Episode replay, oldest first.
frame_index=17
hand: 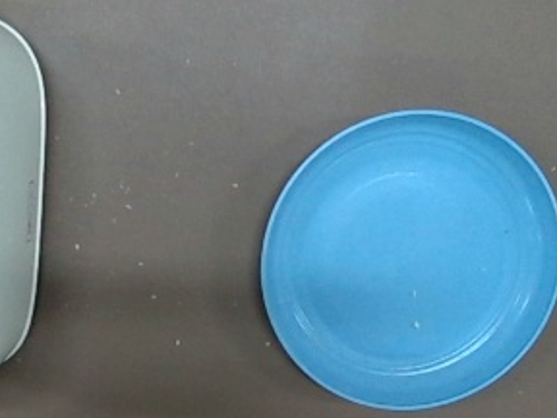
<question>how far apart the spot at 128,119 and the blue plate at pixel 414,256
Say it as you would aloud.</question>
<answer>twenty-one centimetres</answer>
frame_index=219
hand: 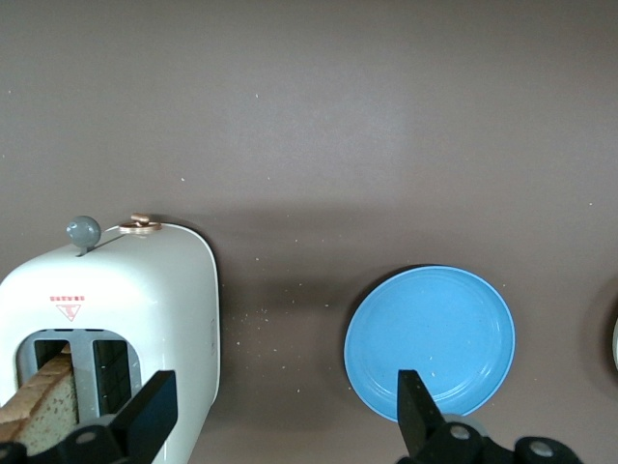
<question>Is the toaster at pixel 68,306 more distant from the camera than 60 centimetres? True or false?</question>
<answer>false</answer>
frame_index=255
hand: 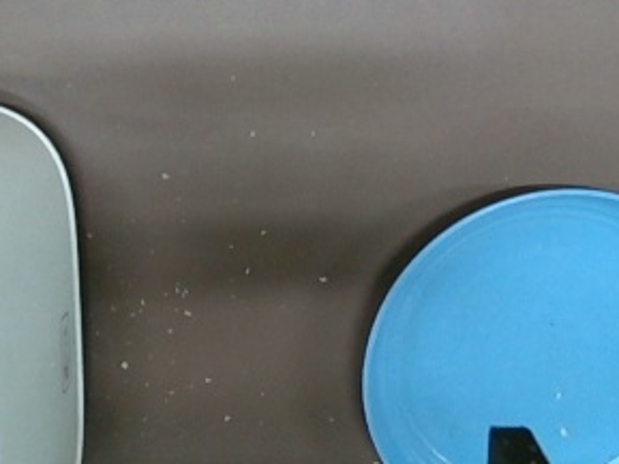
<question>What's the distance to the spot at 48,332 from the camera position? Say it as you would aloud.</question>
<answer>thirty-eight centimetres</answer>
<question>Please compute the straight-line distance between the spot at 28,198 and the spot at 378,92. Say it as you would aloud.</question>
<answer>seventeen centimetres</answer>
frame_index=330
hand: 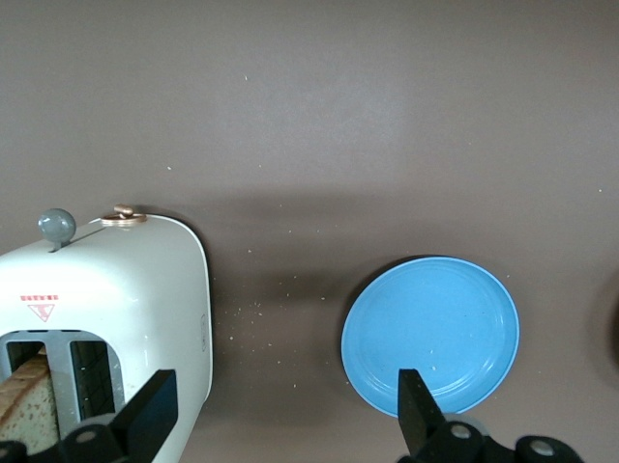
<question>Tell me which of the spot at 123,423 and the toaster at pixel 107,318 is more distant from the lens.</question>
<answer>the toaster at pixel 107,318</answer>
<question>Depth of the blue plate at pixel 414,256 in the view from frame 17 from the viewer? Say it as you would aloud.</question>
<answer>fifty-two centimetres</answer>
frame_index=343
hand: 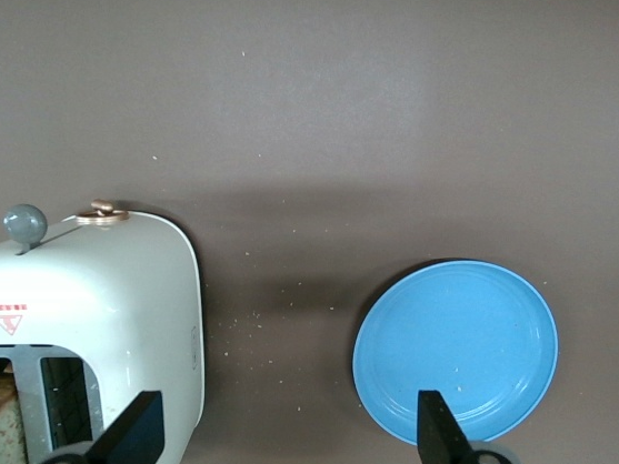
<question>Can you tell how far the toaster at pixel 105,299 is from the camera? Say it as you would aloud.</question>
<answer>twenty-five centimetres</answer>
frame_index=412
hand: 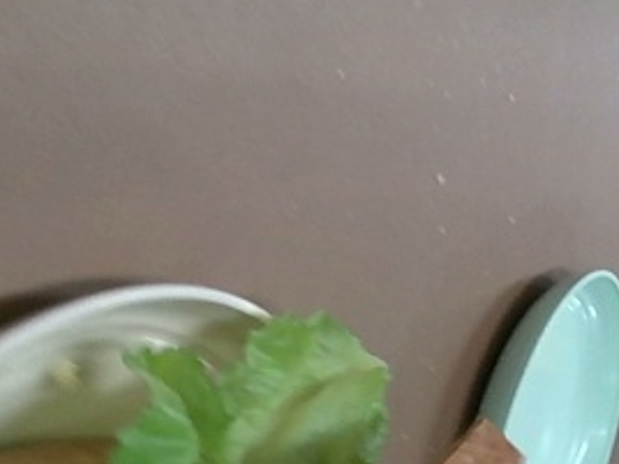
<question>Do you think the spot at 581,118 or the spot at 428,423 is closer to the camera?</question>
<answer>the spot at 428,423</answer>
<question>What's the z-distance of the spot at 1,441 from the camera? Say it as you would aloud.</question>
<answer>twenty-one centimetres</answer>
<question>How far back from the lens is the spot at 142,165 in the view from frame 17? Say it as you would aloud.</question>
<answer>fifty centimetres</answer>
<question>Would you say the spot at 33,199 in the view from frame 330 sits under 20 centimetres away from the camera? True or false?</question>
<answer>false</answer>
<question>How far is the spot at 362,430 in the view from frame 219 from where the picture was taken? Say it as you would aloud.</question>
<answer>forty-seven centimetres</answer>
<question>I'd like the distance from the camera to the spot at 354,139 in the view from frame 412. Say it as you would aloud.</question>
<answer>thirty-two centimetres</answer>
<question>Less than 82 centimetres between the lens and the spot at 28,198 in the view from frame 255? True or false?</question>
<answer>true</answer>
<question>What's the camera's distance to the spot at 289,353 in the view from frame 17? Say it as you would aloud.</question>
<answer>fifty centimetres</answer>
